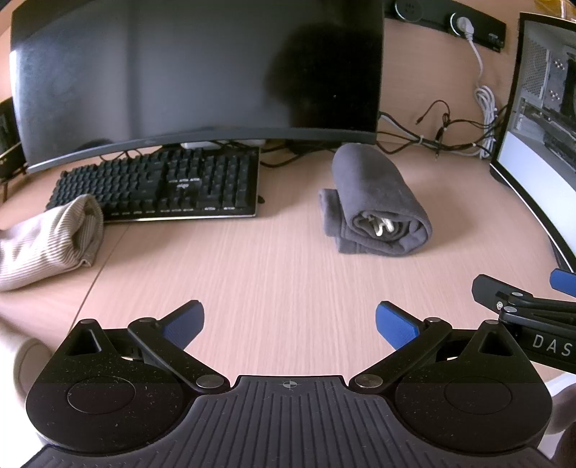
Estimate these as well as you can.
[request] Point to the dark grey garment, then give the depth in cm.
[reply] (374, 205), 27.3 cm
[request] Farther one, the surface at (198, 146) or the surface at (276, 319)?
[reply] That would be the surface at (198, 146).
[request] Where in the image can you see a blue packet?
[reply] This image doesn't seem to have a blue packet in it.
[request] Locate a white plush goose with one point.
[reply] I'd need a view that shows the white plush goose, and this one doesn't.
[request] Locate the black keyboard and estimate the distance from the camera (cm).
[reply] (162, 185), 38.5 cm
